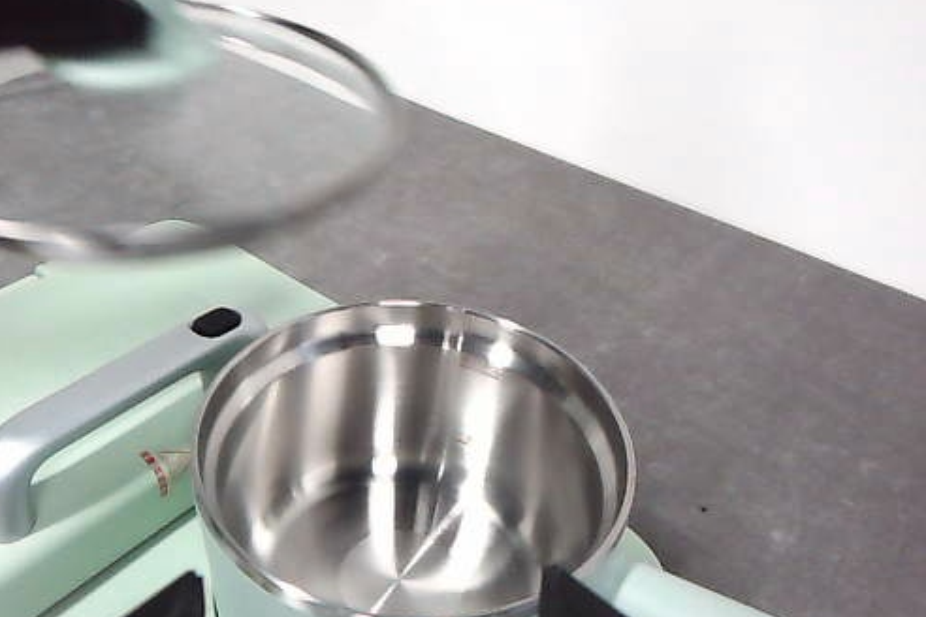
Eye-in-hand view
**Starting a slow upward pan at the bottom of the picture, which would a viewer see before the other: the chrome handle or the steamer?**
the steamer

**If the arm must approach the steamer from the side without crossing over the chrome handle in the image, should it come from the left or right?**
right

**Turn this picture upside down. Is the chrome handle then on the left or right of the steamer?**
right

